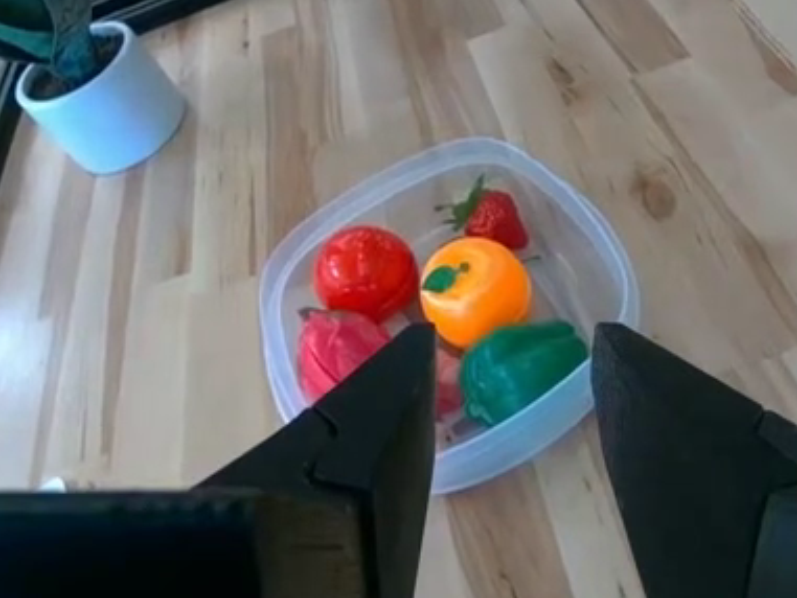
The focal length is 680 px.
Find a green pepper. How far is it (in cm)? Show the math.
Position in the image: (521, 371)
Edges: (463, 405), (570, 324)
Apparent span = sqrt((570 - 463)**2 + (405 - 324)**2) = 134 px
True span ~ 5.7 cm
Depth = focal length * true span / apparent span = 680 * 5.7 / 134 = 28.9 cm
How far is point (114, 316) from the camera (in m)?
0.432
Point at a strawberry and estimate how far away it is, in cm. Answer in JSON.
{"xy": [494, 216], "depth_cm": 35.6}
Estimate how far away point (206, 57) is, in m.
0.599
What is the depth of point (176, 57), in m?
0.613
